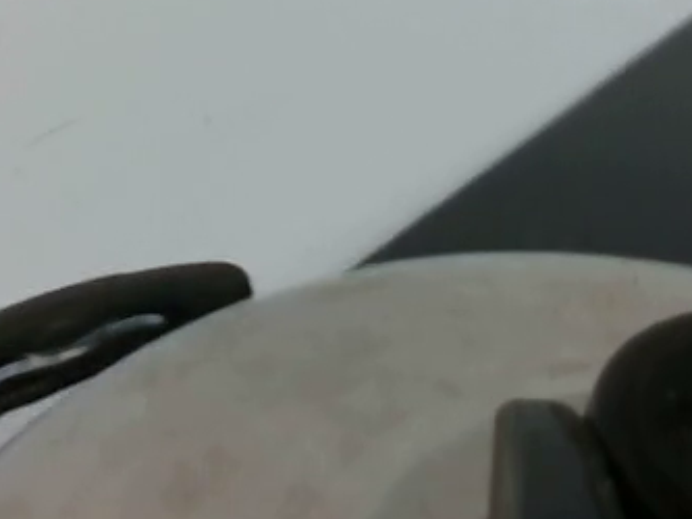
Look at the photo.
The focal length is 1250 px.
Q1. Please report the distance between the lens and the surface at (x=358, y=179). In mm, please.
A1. 520 millimetres

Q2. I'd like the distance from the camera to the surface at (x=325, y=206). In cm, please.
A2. 51.2 centimetres

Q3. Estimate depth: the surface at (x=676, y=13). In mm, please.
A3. 637 millimetres

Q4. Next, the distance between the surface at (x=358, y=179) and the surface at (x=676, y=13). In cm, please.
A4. 21.9 centimetres

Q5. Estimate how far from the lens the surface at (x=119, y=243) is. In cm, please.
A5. 43.2 centimetres

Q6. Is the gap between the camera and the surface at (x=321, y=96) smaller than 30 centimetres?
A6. no

